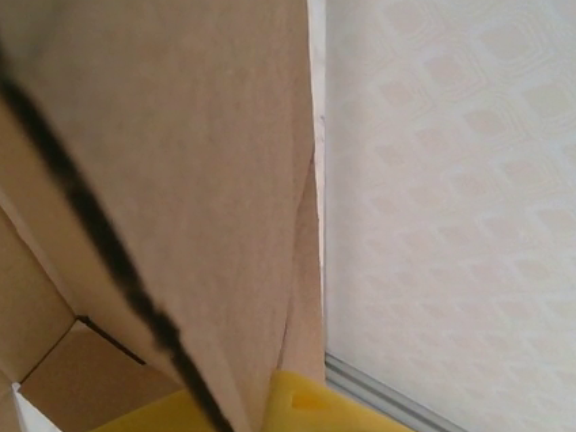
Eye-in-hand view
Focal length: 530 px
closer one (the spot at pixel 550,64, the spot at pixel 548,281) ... The spot at pixel 550,64.
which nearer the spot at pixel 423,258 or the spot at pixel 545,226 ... The spot at pixel 545,226.
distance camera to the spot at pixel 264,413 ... 7.5 centimetres.
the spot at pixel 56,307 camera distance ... 25.7 centimetres.
